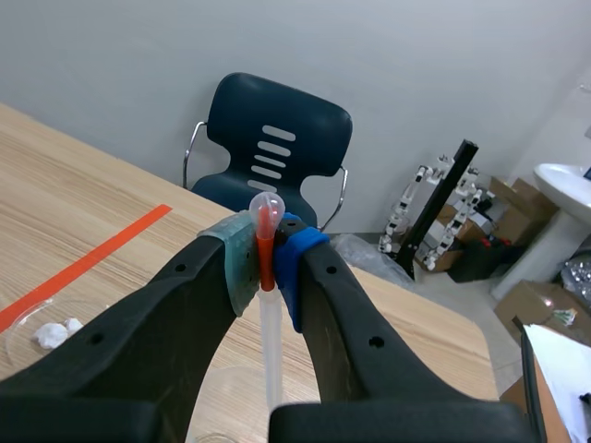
Query: For this image, determine the depth of pixel (486, 141). Give it in m.
Result: 1.75 m
Query: Depth of pixel (379, 253) from the viewer (m)?
Result: 1.76 m
Query: How far is pixel (423, 241) from me, looking through this camera (m)?
Result: 2.11 m
Query: Pixel (303, 127) is how far from the camera (m)?
Result: 1.17 m
Query: What's the 3D distance pixel (486, 141) to pixel (379, 253) (m)?
Result: 0.75 m
Query: Between pixel (278, 266) and pixel (296, 119), which is further from where the shot was taken?
Result: Pixel (296, 119)
